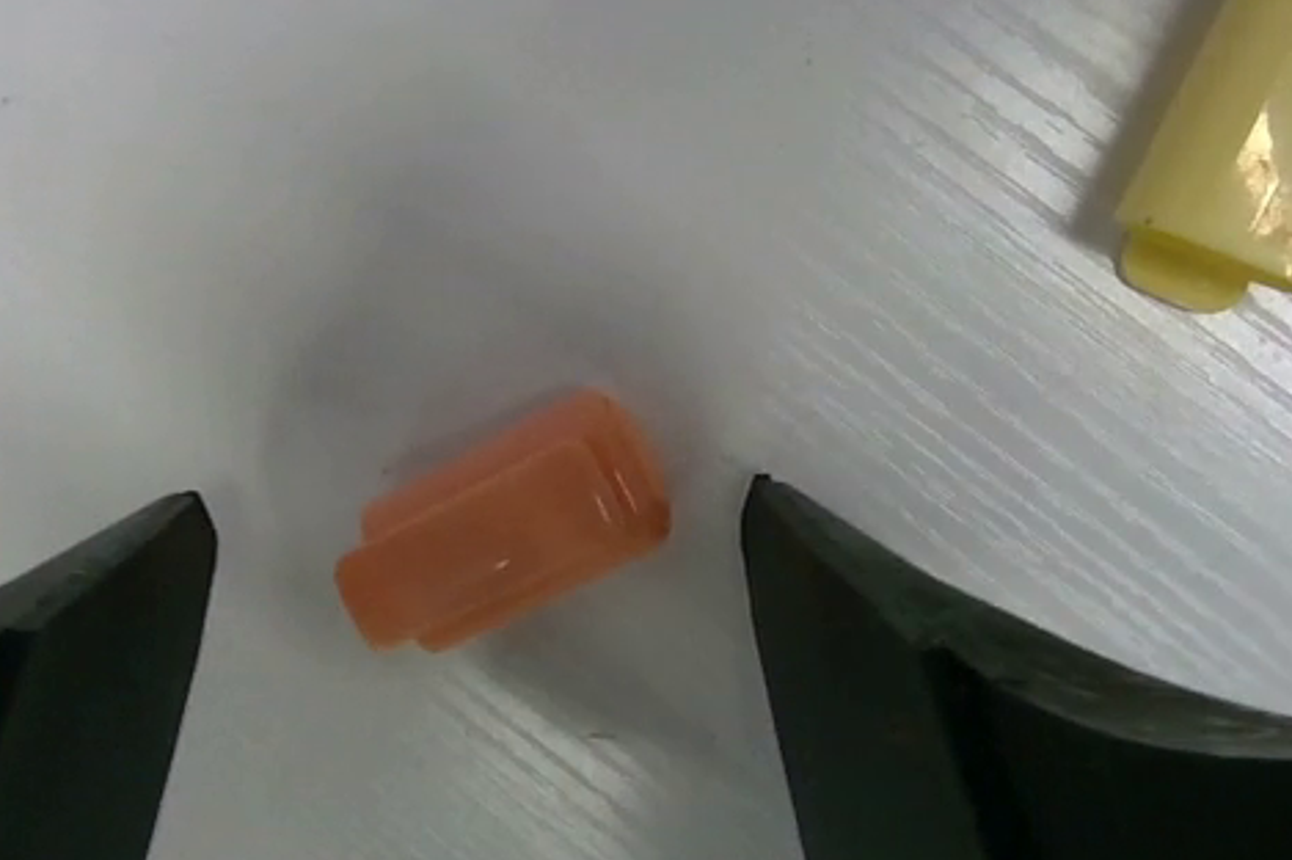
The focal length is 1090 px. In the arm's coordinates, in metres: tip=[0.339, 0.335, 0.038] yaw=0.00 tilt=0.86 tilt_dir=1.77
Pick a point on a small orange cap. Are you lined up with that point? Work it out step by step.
Small orange cap: pixel (508, 522)
Spot straight below the gripper: (480, 509)
Offset right in the picture ~ 0.004 m
Offset up in the picture ~ -0.002 m
Picture right, in the arm's axes = (cos(yaw), sin(yaw)) = (cos(0.00), sin(0.00)) = (1.000, 0.000)
Picture up, in the arm's axes = (-sin(yaw), cos(yaw)) = (0.000, 1.000)
Move = offset right * picture right + offset up * picture up = 0.004 * (1.000, 0.000) + (-0.002) * (0.000, 1.000) = (0.004, -0.002) m
Target = tip + move = (0.339, 0.335) + (0.004, -0.002) = (0.343, 0.333) m
Length of the move = sqrt(0.004**2 + (-0.002)**2) = 0.004 m
Lined up (within 0.02 m)? 0.004 < 0.02, so yes
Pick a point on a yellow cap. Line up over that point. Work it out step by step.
Yellow cap: pixel (1260, 144)
Spot straight below the gripper: (480, 509)
Offset right in the picture ~ 0.092 m
Offset up in the picture ~ 0.043 m
Picture right, in the arm's axes = (cos(yaw), sin(yaw)) = (cos(0.00), sin(0.00)) = (1.000, 0.000)
Picture up, in the arm's axes = (-sin(yaw), cos(yaw)) = (0.000, 1.000)
Move = offset right * picture right + offset up * picture up = 0.092 * (1.000, 0.000) + 0.043 * (0.000, 1.000) = (0.092, 0.043) m
Target = tip + move = (0.339, 0.335) + (0.092, 0.043) = (0.431, 0.378) m
Length of the move = sqrt(0.092**2 + 0.043**2) = 0.102 m
Lined up already (within 0.02 m)? 0.102 >= 0.02, so no
